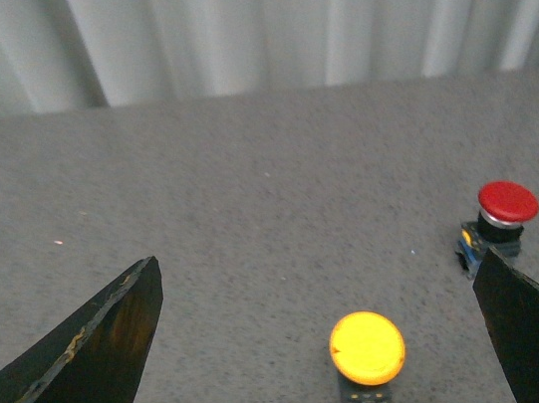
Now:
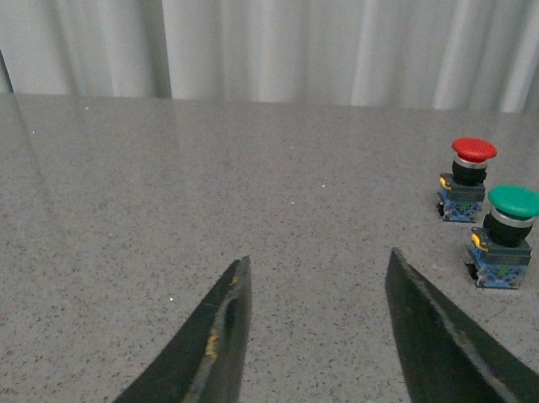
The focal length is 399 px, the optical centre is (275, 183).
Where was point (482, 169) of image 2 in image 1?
[519, 226]
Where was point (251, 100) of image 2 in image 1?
[206, 95]
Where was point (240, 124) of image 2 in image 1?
[198, 140]
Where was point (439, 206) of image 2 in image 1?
[460, 255]
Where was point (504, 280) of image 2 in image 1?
out of view
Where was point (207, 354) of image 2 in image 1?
on the gripper
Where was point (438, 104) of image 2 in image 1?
[429, 70]
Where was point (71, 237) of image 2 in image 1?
hidden
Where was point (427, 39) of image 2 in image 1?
out of view
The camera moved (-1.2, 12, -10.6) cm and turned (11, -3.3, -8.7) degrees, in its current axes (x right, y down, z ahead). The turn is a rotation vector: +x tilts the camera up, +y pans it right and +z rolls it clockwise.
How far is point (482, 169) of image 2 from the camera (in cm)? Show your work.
Same point in image 1: (519, 226)
Lens distortion: small
Corrected for the turn = (519, 226) rotated by (-11, 3.3, 8.7) degrees = (549, 352)
Parallax in y = 352 - 169 = 183 px
Pixels from centre = 352 - 183 = 169 px
Depth = (focal length * move down - pixels from centre * move ahead) / parallax = (399 * 12 - 169 * (-10.6)) / 183 = (4788 - (-1791.4)) / 183 = 6579.4 / 183 = 36.0 cm
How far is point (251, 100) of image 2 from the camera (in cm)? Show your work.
Same point in image 1: (206, 95)
Lens distortion: small
Corrected for the turn = (206, 95) rotated by (-11, 3.3, 8.7) degrees = (239, 166)
Parallax in y = 166 - 100 = 66 px
Pixels from centre = 166 - 183 = -17 px
Depth = (focal length * move down - pixels from centre * move ahead) / parallax = (399 * 12 - (-17) * (-10.6)) / 66 = (4788 - 180.2) / 66 = 4607.8 / 66 = 69.8 cm
